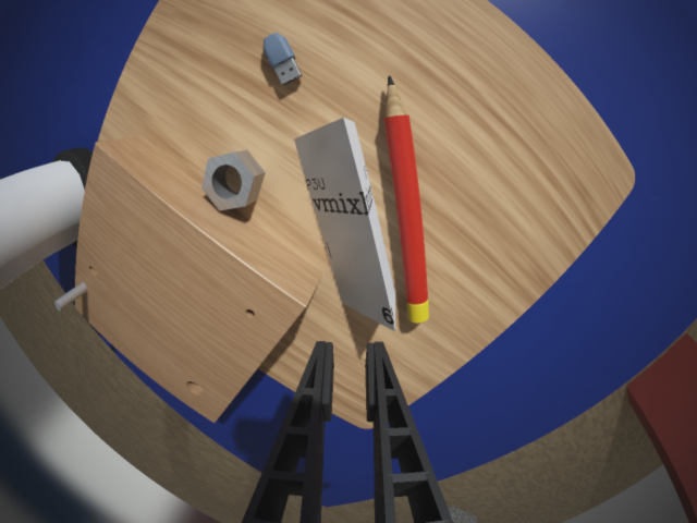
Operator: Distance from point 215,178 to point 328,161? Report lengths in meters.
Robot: 0.073
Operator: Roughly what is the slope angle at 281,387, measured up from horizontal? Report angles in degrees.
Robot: 3
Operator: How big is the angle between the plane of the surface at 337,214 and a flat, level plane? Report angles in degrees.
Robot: 48
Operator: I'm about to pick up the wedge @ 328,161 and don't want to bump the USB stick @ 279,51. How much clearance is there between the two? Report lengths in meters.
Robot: 0.032
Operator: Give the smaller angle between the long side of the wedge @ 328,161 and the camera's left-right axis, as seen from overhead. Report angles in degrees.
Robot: 75
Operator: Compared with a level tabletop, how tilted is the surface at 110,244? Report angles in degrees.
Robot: 0
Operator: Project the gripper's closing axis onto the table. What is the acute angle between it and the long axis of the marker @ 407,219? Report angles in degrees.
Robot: 80
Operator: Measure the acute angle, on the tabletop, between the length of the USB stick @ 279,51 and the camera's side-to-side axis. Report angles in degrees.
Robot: 66
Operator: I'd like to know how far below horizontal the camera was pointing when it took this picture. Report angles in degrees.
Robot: 65
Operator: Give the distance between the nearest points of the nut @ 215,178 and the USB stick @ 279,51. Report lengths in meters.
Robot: 0.045
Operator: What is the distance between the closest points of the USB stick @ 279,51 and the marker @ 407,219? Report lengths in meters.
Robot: 0.047
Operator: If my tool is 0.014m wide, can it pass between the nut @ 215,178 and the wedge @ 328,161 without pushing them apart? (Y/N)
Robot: Y
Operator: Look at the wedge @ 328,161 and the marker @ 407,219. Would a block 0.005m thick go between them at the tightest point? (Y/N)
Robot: Y
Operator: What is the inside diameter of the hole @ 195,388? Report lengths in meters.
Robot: 0.016
